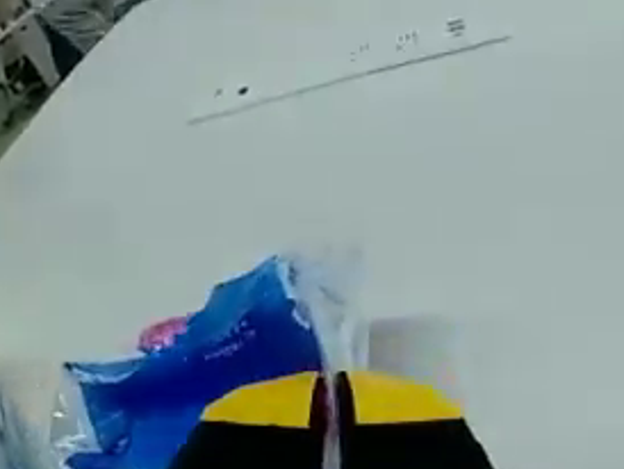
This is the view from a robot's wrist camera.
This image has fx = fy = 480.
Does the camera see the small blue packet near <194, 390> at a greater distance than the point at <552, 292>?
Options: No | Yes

No

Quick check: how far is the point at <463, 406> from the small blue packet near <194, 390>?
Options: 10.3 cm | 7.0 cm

10.3 cm

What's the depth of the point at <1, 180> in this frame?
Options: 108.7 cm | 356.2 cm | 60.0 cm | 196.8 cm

60.0 cm

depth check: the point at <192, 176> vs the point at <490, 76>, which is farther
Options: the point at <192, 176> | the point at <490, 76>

the point at <192, 176>

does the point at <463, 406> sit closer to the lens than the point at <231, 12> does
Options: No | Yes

Yes

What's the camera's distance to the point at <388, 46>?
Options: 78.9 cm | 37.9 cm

37.9 cm

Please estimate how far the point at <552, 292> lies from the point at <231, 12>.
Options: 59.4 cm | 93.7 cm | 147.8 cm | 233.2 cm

59.4 cm

